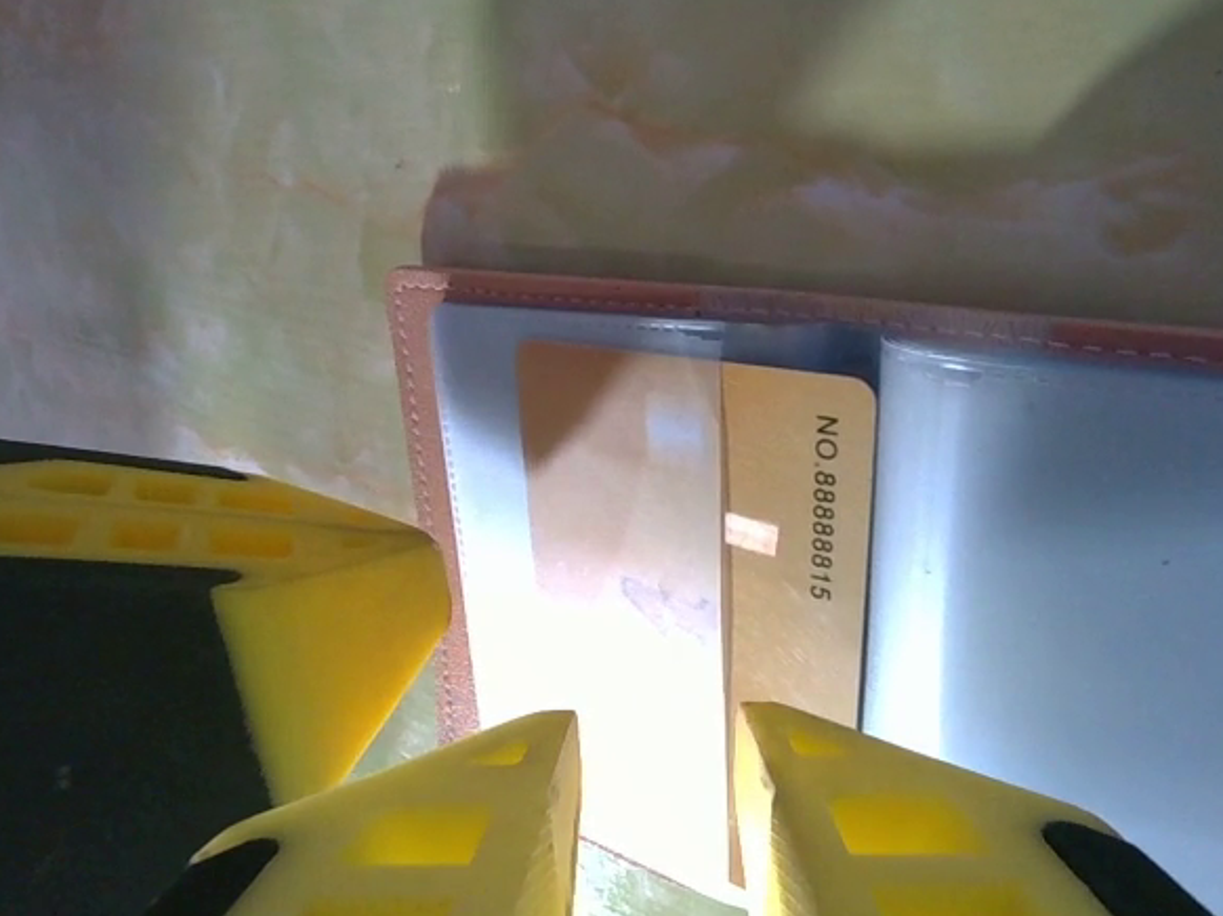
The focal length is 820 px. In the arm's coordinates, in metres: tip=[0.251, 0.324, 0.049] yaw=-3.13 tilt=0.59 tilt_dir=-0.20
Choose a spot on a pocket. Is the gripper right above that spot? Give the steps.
Pocket: pixel (641, 540)
Spot straight below the gripper: (764, 631)
Gap right in the picture: about -0.020 m
Gap up in the picture: about 0.010 m
Picture right, in the arm's axes = (cos(yaw), sin(yaw)) = (cos(-3.13), sin(-3.13)) = (-1.000, -0.012)
Picture up, in the arm's axes = (-sin(yaw), cos(yaw)) = (0.012, -1.000)
Move = gap right * picture right + gap up * picture up = -0.020 * (-1.000, -0.012) + 0.010 * (0.012, -1.000) = (0.020, -0.010) m
New position = tip + move = (0.251, 0.324) + (0.020, -0.010) = (0.271, 0.314) m
Distance to move = sqrt(0.020^2 + (-0.010)^2) = 0.022 m
Lined up (within 0.02 m)? 0.022 >= 0.02, so no
